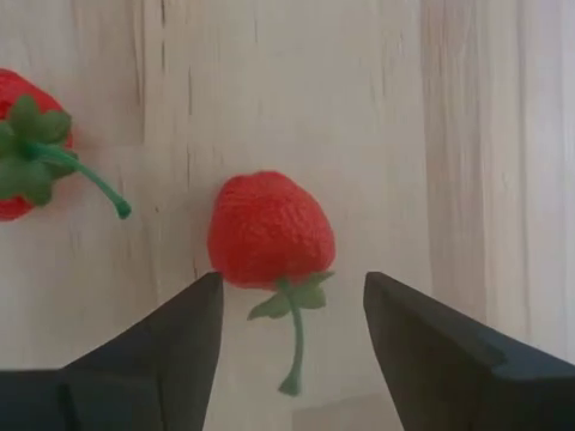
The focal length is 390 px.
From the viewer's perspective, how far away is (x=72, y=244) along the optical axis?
4.90 inches

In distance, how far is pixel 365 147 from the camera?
15.7 cm

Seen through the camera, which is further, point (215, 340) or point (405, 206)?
point (405, 206)

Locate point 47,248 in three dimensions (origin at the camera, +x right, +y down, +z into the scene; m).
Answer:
(-0.079, 0.011, 0.122)

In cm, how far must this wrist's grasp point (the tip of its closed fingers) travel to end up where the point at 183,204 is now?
5.3

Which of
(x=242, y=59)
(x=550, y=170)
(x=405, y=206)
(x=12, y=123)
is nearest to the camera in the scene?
(x=12, y=123)

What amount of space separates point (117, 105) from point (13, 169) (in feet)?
0.15

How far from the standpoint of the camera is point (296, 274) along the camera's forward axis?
11.7 cm

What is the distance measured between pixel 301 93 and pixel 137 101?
6.0 cm

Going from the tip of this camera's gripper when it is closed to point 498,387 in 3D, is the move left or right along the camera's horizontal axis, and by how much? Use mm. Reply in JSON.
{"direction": "right", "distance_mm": 27}

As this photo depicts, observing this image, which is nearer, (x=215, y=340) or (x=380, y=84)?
(x=215, y=340)

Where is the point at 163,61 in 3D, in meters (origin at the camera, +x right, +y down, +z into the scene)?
(-0.043, -0.053, 0.132)

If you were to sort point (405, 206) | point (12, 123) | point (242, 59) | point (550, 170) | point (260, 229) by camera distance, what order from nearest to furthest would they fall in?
1. point (12, 123)
2. point (260, 229)
3. point (242, 59)
4. point (405, 206)
5. point (550, 170)

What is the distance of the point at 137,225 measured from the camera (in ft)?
0.43

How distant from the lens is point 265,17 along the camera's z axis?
0.14 m

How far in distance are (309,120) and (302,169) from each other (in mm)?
19

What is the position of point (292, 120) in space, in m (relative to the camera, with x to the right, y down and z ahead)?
(0.002, -0.036, 0.147)

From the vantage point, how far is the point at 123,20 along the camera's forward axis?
128mm

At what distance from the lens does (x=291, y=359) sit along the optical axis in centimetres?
15.1

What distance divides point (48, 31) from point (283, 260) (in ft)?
0.35

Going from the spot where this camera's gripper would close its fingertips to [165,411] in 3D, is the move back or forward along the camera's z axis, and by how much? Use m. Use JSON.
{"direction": "back", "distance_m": 0.051}

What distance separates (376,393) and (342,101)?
0.12 m

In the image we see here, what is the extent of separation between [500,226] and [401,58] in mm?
87

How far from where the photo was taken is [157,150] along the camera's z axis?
0.13m

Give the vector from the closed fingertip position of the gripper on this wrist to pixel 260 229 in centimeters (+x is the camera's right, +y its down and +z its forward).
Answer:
(-1.1, -1.5, 0.3)

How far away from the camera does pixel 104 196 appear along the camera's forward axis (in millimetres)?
127

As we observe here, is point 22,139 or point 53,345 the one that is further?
point 53,345
